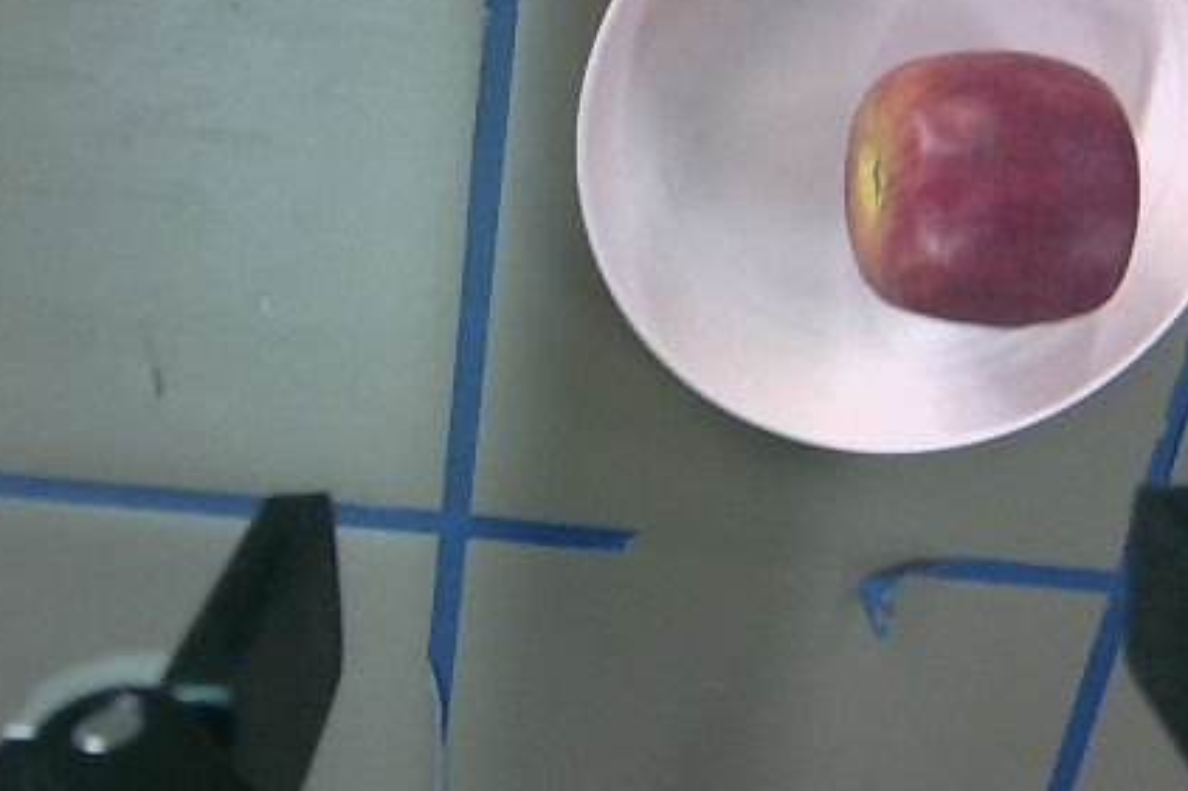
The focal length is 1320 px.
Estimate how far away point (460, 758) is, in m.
0.479
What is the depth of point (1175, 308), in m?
0.388
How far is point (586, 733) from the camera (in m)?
0.477
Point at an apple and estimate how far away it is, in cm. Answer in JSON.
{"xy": [995, 184], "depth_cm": 32.2}
